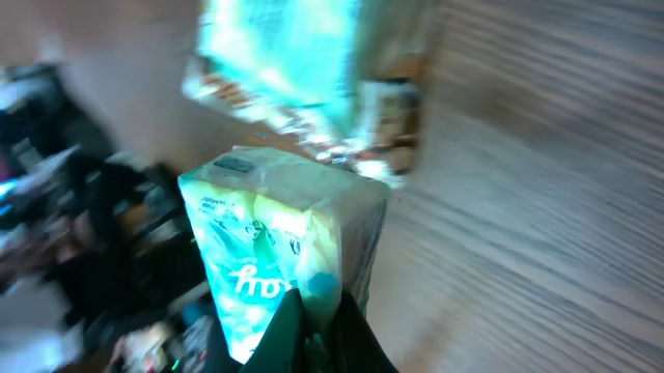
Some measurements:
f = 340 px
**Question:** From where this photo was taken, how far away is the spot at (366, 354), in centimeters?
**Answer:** 6.1 cm

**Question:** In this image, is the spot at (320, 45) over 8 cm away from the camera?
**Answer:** yes

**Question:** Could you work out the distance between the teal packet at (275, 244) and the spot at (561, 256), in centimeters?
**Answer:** 13.3 cm

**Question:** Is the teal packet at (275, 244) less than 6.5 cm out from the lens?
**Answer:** no

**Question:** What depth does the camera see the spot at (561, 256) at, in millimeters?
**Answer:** 147 mm

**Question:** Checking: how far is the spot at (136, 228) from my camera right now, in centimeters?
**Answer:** 36.6 cm

